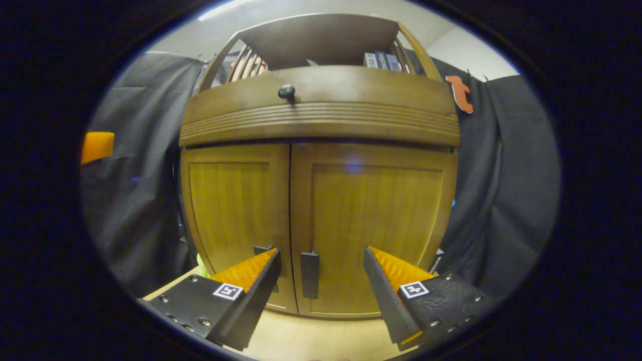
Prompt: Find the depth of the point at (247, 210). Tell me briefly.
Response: About 238 millimeters.

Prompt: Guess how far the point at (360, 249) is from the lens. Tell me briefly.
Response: Its depth is about 226 millimeters.

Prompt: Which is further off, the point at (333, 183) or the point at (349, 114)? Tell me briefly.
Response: The point at (333, 183) is further.

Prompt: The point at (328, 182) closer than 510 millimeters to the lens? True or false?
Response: true

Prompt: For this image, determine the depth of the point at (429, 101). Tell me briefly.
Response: 166 millimeters or so.

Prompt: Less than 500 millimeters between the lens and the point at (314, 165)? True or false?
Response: true

